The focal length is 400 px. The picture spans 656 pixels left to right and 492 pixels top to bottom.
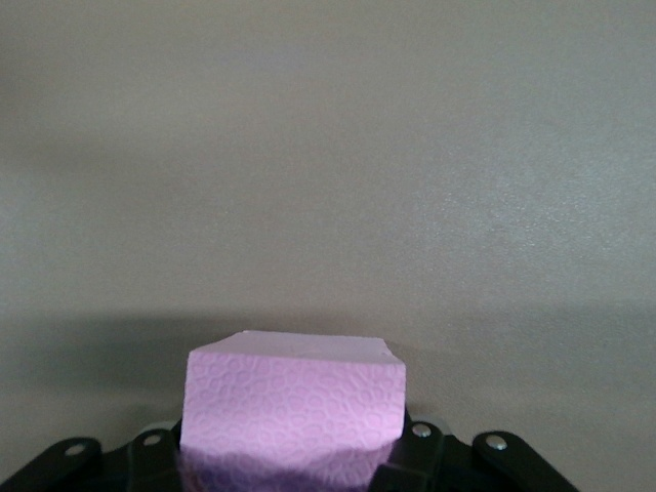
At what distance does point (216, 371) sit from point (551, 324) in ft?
0.443

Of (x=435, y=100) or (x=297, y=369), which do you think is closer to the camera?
(x=297, y=369)

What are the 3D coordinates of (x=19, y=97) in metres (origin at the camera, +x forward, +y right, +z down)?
(0.195, -0.154, -0.074)

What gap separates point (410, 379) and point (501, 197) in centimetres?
8.7

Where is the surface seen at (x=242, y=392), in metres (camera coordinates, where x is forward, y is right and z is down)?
(0.105, -0.023, 0.038)

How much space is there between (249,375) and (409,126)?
125 millimetres

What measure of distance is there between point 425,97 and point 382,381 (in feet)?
0.417

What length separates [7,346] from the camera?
7.35 inches

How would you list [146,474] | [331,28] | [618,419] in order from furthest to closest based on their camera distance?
[331,28] → [618,419] → [146,474]

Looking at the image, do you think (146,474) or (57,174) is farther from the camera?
(57,174)

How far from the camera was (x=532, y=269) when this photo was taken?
165 mm

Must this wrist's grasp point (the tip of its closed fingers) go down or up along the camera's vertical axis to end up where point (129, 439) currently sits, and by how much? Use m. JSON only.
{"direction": "down", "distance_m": 0.027}

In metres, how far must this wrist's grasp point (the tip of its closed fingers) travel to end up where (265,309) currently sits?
0.039

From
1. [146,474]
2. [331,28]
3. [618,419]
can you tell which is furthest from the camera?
[331,28]

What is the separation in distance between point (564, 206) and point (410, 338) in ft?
0.281

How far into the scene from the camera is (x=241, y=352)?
111 millimetres

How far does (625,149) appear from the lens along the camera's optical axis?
165mm

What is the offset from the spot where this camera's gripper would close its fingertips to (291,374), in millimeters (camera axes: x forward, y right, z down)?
(-59, 1, -26)

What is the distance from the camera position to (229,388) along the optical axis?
0.345 ft

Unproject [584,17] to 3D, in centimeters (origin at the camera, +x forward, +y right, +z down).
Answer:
(17.1, 11.0, -10.0)

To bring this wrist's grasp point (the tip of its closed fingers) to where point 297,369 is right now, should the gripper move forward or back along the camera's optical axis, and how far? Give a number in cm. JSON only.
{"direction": "back", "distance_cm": 5.9}

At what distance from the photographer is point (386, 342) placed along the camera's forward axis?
0.169 metres

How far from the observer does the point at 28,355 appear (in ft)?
0.608

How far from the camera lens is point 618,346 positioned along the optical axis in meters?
0.160

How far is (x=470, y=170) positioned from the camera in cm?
17.1

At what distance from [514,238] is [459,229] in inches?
0.90

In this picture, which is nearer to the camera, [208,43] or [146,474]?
[146,474]
